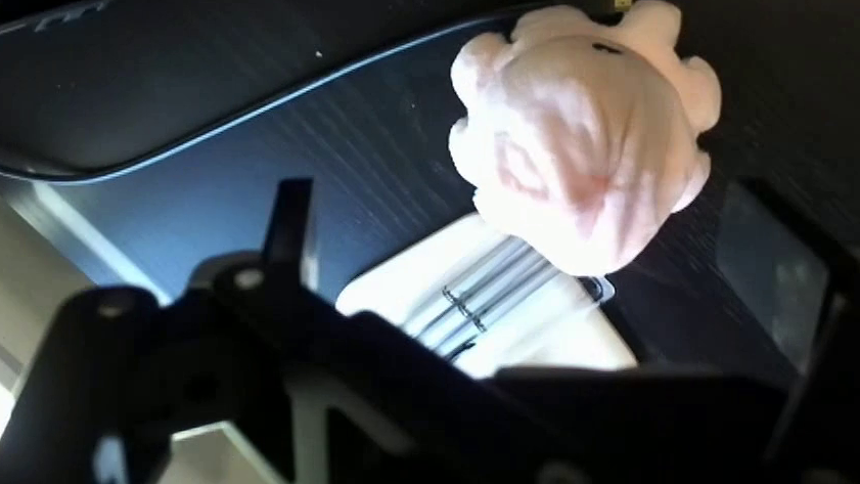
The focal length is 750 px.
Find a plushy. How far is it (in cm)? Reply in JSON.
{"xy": [581, 161], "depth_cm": 33.6}
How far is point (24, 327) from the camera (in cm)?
68.4
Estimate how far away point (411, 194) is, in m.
0.51
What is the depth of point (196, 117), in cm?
53.8
